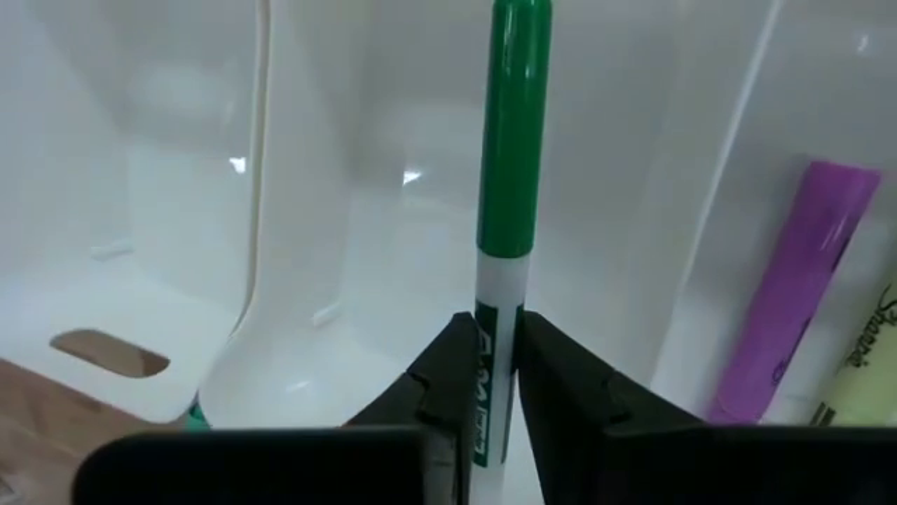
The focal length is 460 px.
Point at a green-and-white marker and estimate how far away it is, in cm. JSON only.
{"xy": [506, 183], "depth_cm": 8.8}
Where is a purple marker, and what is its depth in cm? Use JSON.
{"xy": [836, 191], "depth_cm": 15.1}
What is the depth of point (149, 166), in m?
0.244
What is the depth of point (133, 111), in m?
0.239
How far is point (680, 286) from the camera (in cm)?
17.4
